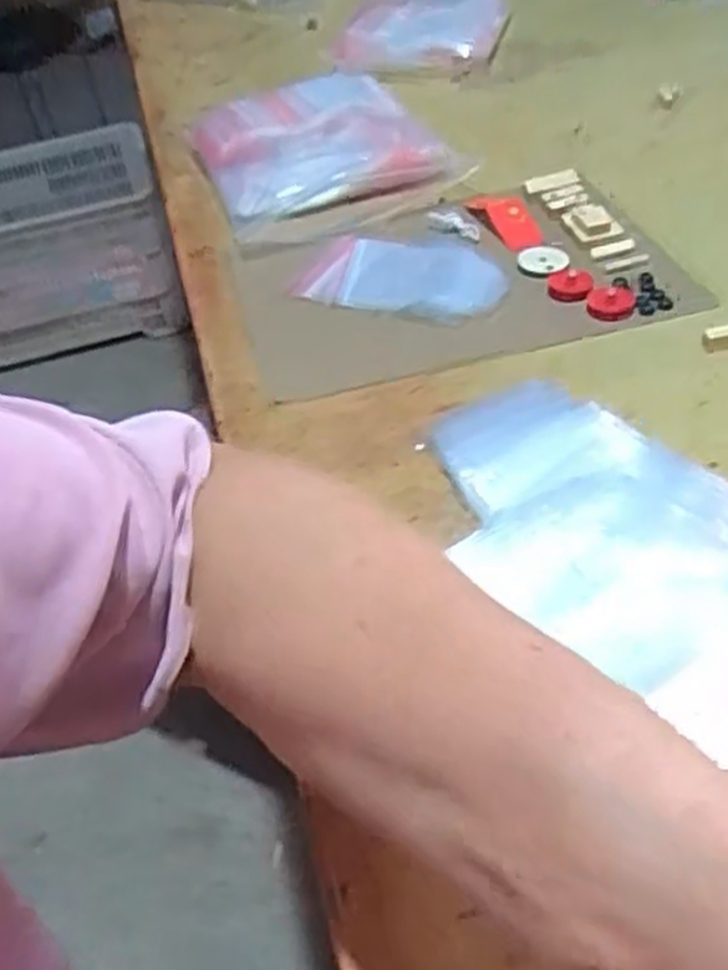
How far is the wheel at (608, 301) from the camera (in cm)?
58.3
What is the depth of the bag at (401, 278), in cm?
64.1
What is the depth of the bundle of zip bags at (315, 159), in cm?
77.4
